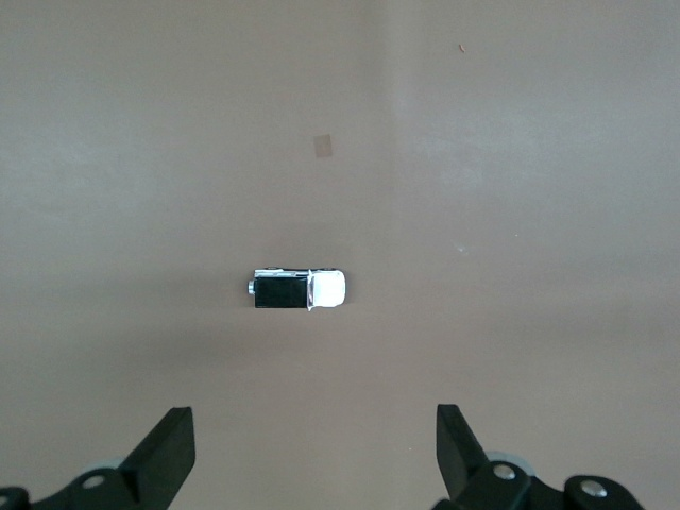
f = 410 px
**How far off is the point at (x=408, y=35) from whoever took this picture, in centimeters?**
About 55.3 cm.

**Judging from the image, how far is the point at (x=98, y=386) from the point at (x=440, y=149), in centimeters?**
About 61.0 cm.

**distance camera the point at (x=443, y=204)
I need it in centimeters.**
About 58.8 cm.

